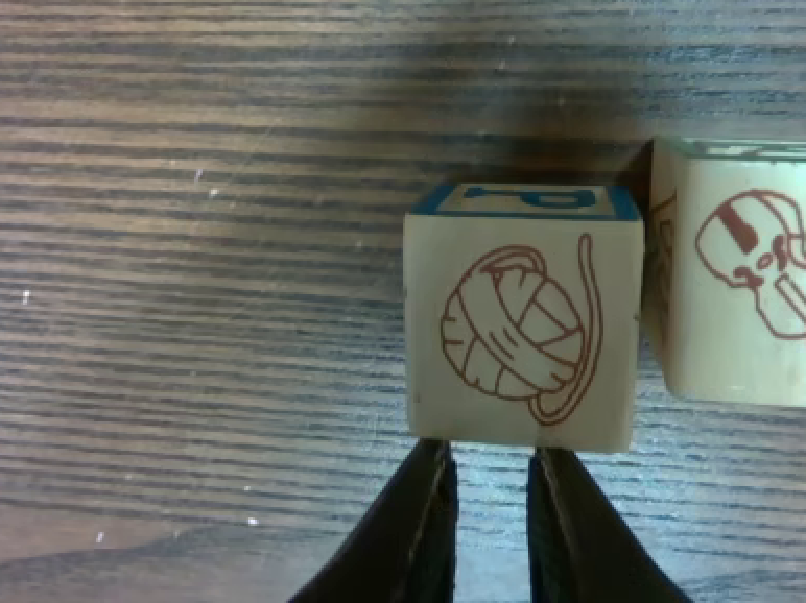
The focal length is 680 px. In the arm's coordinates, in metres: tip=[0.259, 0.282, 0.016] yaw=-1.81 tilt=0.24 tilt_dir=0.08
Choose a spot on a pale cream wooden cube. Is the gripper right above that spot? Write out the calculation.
Pale cream wooden cube: pixel (520, 251)
Where the gripper would land: (499, 396)
Error right in the picture: about 0.005 m
Error up in the picture: about 0.034 m
Picture right, in the arm's axes = (cos(yaw), sin(yaw)) = (cos(-1.81), sin(-1.81)) = (-0.237, -0.972)
Picture up, in the arm's axes = (-sin(yaw), cos(yaw)) = (0.972, -0.237)
Move = error right * picture right + error up * picture up = 0.005 * (-0.237, -0.972) + 0.034 * (0.972, -0.237) = (0.032, -0.013) m
Goal = tip + move = (0.259, 0.282) + (0.032, -0.013) = (0.291, 0.269) m
Distance to move = sqrt(0.032^2 + (-0.013)^2) = 0.035 m
Lined up (within 0.02 m)? 0.035 >= 0.02, so no
